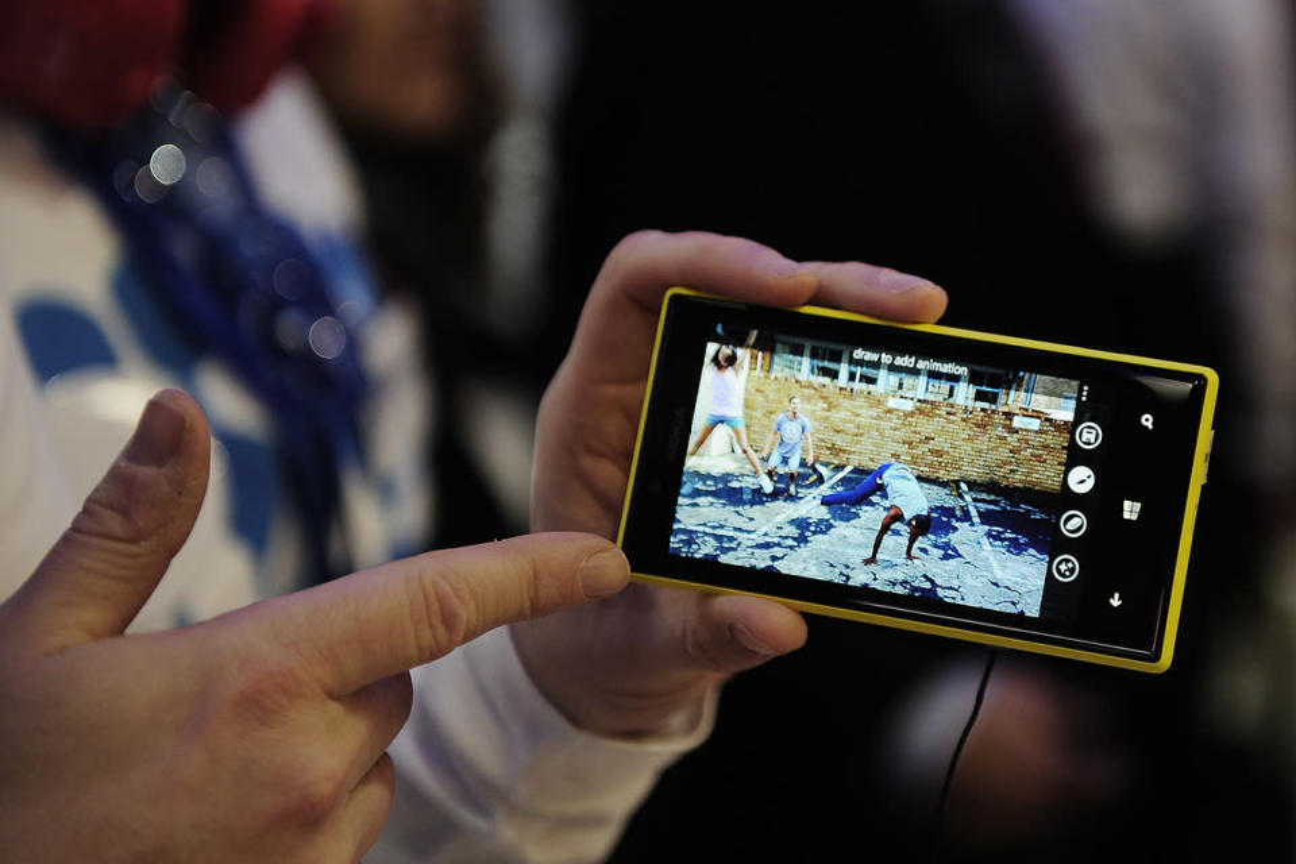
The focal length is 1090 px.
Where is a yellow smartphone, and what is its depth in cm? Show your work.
Position in the image: (922, 478)
Endpoints: (639, 429), (1194, 519)
Span in pixels = sqrt((1194 - 639)**2 + (519 - 429)**2) = 562 px
True span ~ 13.0 cm
Distance from the camera = focal length * true span / span in pixels = 1090 * 13.0 / 562 = 25.2 cm
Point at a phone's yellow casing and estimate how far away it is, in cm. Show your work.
Position in the image: (957, 631)
Endpoints: (637, 452), (1192, 525)
Span in pixels = sqrt((1192 - 637)**2 + (525 - 452)**2) = 560 px
True span ~ 12.4 cm
Distance from the camera = focal length * true span / span in pixels = 1090 * 12.4 / 560 = 24.1 cm
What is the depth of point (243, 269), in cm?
35.3
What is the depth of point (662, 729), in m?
0.303
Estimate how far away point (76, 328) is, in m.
0.300
